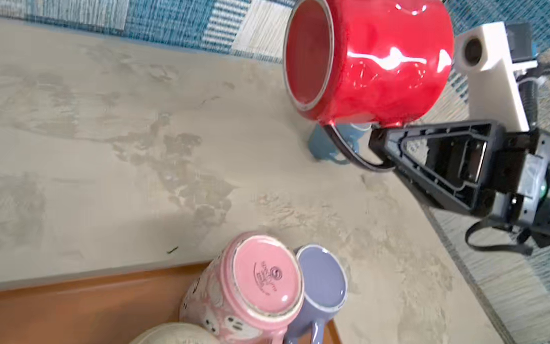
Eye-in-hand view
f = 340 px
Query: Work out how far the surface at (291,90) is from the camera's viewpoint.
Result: 0.243 meters
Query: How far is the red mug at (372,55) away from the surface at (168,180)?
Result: 0.327 meters
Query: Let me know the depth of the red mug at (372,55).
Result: 0.196 meters
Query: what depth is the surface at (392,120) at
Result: 0.236 meters
